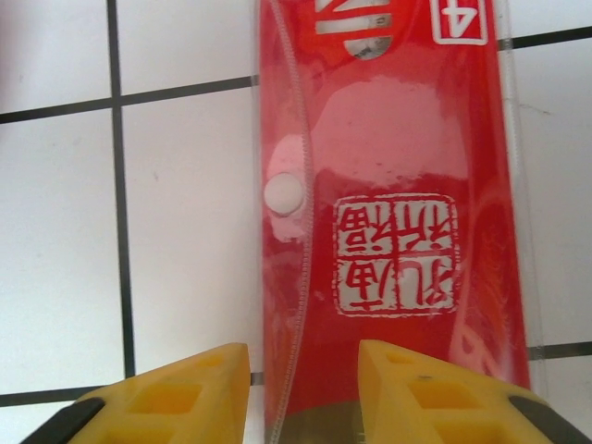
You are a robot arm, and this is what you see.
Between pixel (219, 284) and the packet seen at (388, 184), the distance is 6 cm.
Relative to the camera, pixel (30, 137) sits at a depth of 13 cm.
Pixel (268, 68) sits 12 cm from the camera.
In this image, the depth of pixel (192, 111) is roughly 13 cm.
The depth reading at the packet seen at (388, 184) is 11 cm.
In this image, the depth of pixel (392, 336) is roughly 10 cm.
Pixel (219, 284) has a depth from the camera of 12 cm.
